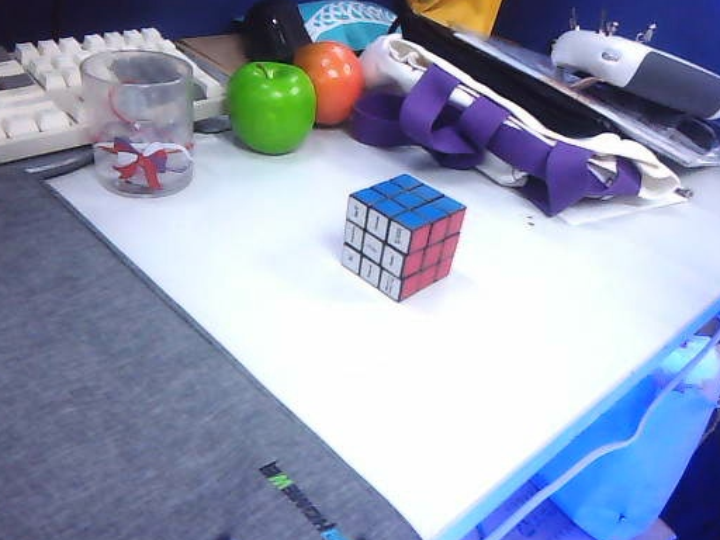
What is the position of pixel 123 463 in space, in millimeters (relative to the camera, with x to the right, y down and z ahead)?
(-101, 83, 270)

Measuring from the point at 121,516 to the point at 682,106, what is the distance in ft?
2.06

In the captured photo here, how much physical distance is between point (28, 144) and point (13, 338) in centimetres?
22.2

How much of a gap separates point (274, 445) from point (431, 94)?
1.285 feet

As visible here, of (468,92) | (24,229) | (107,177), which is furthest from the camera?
(468,92)

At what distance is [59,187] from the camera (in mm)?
501

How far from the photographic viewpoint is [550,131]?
1.927ft

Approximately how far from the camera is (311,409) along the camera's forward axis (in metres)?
0.34

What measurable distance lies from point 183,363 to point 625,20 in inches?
28.19

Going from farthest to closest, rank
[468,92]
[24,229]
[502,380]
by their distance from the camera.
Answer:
[468,92], [24,229], [502,380]

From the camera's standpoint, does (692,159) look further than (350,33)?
No

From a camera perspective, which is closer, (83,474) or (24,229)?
(83,474)

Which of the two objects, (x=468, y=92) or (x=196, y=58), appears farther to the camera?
(x=196, y=58)

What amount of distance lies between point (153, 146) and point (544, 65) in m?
0.46

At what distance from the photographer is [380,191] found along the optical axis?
436 millimetres

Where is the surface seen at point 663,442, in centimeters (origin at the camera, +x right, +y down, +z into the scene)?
(29.9, 17.0, 63.1)

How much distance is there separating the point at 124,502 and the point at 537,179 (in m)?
0.46

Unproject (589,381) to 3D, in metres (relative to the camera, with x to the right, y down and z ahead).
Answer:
(0.138, 0.067, 0.384)

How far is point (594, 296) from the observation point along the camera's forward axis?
46.1 centimetres

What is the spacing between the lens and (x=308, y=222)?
0.50 metres

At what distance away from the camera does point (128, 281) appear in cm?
38.1

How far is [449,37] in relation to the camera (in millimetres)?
699

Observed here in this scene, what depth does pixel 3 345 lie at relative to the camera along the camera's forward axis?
32.3 centimetres
